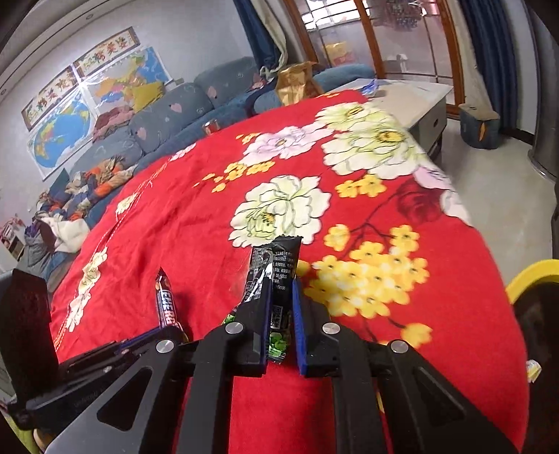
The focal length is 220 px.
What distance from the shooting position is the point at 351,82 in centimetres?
121.1

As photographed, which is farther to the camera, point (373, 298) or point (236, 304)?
point (236, 304)

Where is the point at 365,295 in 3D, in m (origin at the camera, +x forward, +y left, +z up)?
(0.135, -0.056, -0.045)

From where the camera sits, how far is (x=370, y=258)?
0.154m

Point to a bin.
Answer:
(538, 273)

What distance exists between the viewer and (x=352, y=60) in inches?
70.26

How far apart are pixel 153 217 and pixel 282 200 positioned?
23.7 centimetres

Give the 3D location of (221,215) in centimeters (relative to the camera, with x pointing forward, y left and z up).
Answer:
(26.6, 7.0, 1.4)

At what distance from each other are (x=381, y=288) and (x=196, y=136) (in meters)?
1.993

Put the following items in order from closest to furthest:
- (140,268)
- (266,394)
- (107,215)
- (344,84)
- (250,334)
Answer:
(250,334), (266,394), (140,268), (107,215), (344,84)

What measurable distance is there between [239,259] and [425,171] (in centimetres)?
20.2

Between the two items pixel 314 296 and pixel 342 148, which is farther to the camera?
pixel 342 148

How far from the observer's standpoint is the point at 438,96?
2.362 ft

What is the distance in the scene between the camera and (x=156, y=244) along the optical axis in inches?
10.83

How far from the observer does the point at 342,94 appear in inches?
18.77

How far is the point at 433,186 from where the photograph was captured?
168mm

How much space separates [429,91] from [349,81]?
78.3 centimetres

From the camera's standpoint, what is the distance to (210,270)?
206mm
